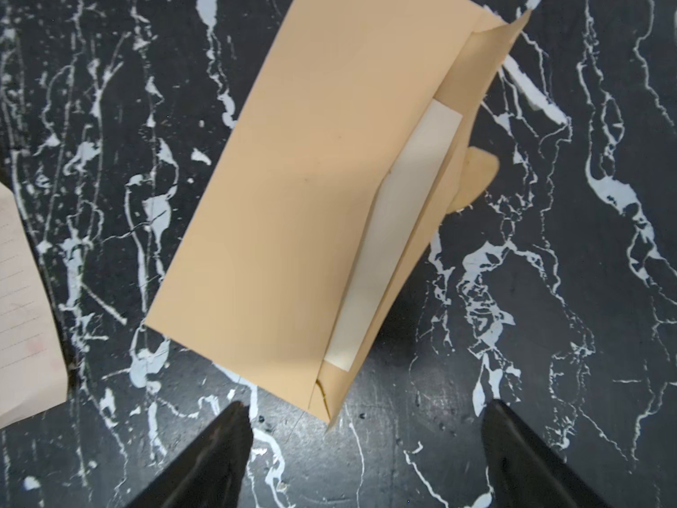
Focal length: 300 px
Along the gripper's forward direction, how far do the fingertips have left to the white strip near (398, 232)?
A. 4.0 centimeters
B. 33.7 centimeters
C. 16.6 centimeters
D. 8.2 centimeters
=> D. 8.2 centimeters
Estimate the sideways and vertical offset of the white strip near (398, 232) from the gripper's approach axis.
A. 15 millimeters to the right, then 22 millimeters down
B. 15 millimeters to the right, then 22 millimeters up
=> B. 15 millimeters to the right, then 22 millimeters up
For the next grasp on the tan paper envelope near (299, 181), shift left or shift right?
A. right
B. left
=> B. left
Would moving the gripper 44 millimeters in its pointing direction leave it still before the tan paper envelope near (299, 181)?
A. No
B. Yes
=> B. Yes
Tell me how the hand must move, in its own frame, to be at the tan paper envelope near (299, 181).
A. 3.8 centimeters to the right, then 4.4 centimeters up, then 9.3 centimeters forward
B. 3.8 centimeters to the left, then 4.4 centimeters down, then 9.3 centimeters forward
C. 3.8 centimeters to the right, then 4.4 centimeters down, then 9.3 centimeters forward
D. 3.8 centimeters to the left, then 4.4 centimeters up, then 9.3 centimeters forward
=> D. 3.8 centimeters to the left, then 4.4 centimeters up, then 9.3 centimeters forward
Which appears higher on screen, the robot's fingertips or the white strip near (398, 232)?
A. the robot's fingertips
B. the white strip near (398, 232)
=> B. the white strip near (398, 232)
